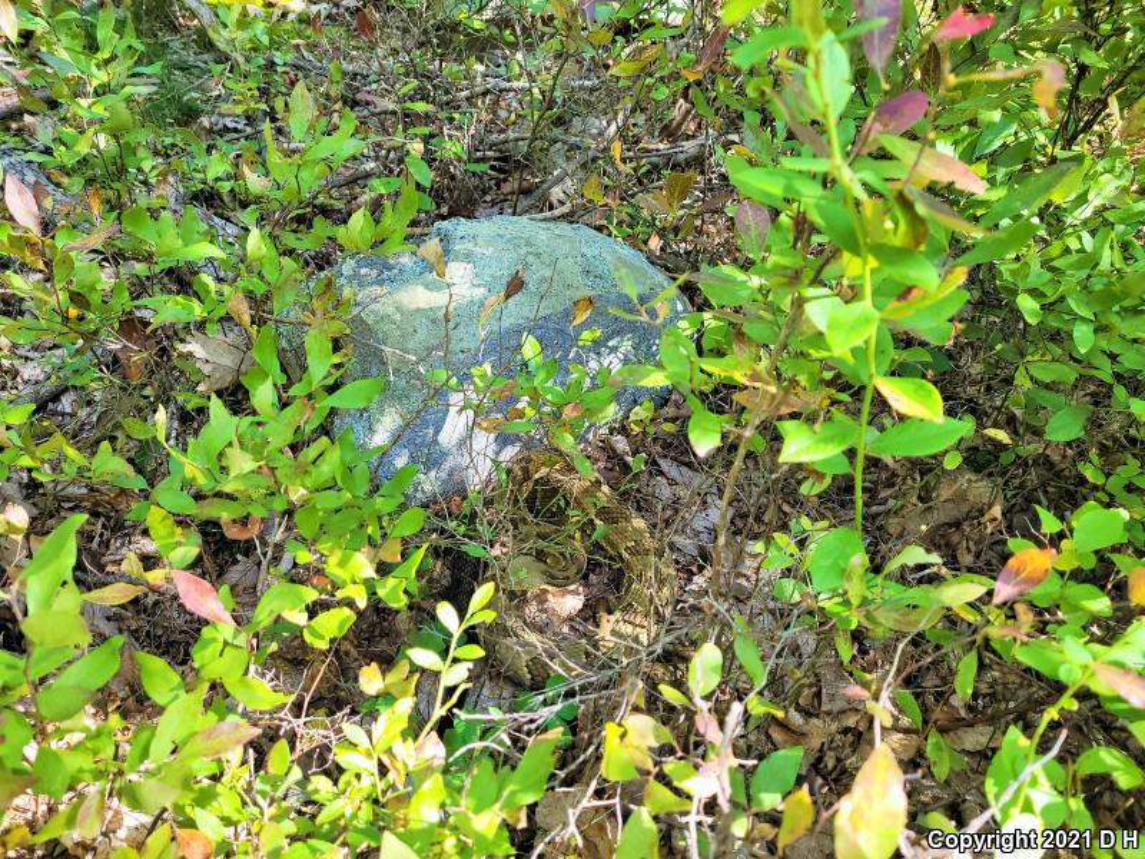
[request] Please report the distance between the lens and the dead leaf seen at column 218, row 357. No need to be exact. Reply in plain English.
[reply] I'd estimate 90 cm.
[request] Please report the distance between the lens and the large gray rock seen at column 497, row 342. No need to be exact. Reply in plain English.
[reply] I'd estimate 103 cm.
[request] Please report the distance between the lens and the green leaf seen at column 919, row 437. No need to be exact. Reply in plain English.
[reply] I'd estimate 50 cm.
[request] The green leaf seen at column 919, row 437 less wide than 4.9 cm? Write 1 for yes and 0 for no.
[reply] 1
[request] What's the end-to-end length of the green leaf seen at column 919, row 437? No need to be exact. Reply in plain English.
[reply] I'd guess 6 cm.
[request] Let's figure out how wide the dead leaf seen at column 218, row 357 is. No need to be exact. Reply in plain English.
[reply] Approximately 8 cm.
